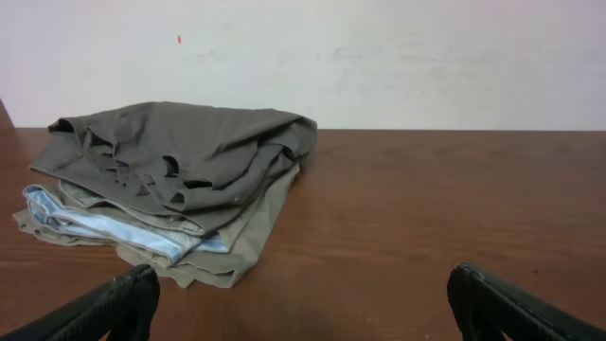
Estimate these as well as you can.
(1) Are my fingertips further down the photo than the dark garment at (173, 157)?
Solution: yes
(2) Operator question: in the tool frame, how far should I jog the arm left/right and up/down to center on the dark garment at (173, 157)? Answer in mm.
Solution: 127 millimetres left; 47 millimetres down
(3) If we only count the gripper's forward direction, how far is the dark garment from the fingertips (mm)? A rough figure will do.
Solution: 201 millimetres
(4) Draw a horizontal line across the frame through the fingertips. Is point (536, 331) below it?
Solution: yes
